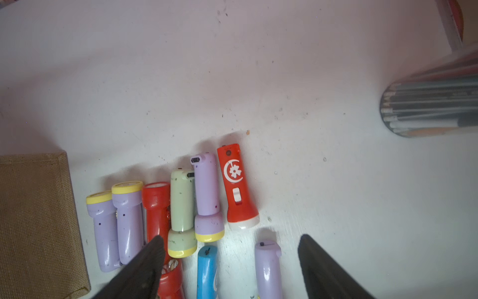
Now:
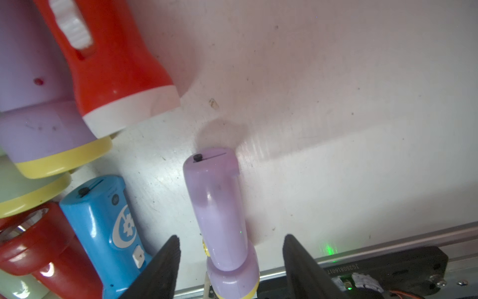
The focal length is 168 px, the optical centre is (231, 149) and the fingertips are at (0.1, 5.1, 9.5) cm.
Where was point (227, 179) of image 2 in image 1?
[275, 257]
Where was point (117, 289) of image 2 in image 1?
out of view
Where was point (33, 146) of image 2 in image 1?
[208, 230]
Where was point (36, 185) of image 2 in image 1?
[192, 246]
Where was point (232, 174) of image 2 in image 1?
[279, 255]
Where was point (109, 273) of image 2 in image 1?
out of view
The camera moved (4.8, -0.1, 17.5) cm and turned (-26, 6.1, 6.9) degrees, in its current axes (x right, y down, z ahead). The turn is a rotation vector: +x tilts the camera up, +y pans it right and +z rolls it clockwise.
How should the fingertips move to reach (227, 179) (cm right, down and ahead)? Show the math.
Same point in image 1: (275, 257)
Lens distortion: small, but non-square pixels can throw off triangulation
Estimated depth ≈ 10.7 cm
Right of the camera = (x - centre x) · depth / focal length = (227 - 231) · 10.7 / 168 = -0.3 cm
Down from the camera = (y - centre y) · depth / focal length = (179 - 149) · 10.7 / 168 = 1.9 cm
Offset = (right, down, depth) - fingertips = (-0.3, 1.9, 10.7) - (0.1, 5.1, 9.5) = (-0.4, -3.2, 1.2) cm
Would closing now pinch that exact spot? no
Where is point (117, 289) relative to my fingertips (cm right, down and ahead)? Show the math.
Same point in image 1: out of view, so can't triangulate
Estimated depth ≈ 13.9 cm
Right of the camera ≈ -9.5 cm
Down from the camera ≈ 10.9 cm
Offset = (right, down, depth) - fingertips = (-9.5, 10.9, 13.9) - (0.1, 5.1, 9.5) = (-9.6, 5.8, 4.4) cm
Would closing now pinch that exact spot? no
